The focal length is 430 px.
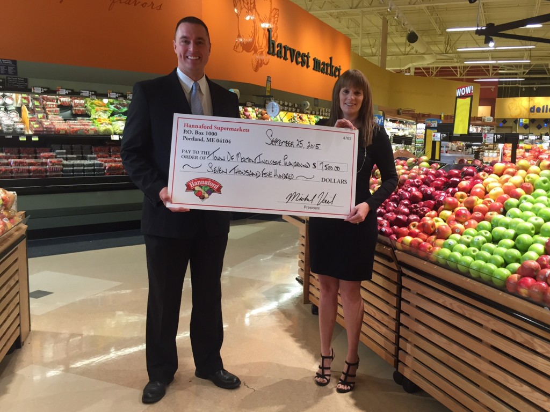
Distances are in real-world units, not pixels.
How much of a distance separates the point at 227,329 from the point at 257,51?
6061mm

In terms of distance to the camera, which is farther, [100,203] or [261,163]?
[100,203]

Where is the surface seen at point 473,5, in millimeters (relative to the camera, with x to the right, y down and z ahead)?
(7014, -7071, 15273)

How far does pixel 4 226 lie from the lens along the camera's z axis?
2650mm

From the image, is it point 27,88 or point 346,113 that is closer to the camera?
point 346,113

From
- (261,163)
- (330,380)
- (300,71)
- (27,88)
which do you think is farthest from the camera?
(300,71)

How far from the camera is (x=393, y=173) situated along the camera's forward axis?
2.35 m

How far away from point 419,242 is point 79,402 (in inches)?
81.2

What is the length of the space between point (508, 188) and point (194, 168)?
75.7 inches

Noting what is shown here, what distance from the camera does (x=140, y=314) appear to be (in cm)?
347

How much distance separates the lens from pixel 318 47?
10.2 m

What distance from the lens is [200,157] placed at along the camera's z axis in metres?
2.06

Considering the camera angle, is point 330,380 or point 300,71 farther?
point 300,71

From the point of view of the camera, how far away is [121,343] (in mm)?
2965

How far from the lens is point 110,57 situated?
20.1ft

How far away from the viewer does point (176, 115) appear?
2014 mm

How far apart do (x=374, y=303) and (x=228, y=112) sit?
1.48m

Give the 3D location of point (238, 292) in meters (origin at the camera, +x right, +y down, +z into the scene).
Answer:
(-0.34, 0.80, 4.02)

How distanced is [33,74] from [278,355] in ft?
16.8

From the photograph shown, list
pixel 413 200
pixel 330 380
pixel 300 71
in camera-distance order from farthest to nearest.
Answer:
1. pixel 300 71
2. pixel 413 200
3. pixel 330 380

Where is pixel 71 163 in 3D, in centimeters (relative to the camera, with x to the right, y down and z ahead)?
(-277, -58, 589)

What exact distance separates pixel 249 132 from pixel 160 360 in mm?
1328

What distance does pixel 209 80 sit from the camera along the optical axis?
229 cm
